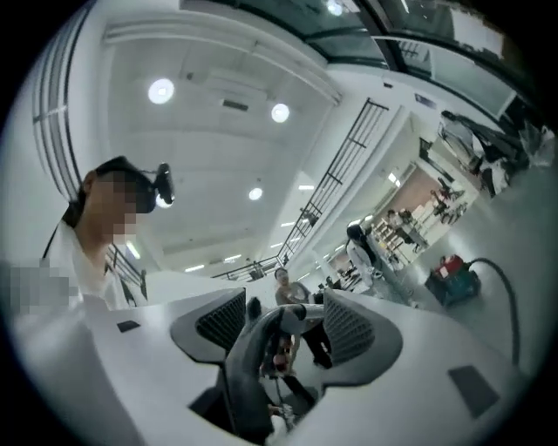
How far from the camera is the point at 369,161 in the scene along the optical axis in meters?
2.92

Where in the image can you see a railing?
(335, 179)

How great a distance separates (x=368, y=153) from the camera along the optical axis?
2835 mm

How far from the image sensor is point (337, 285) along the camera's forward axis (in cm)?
251.5
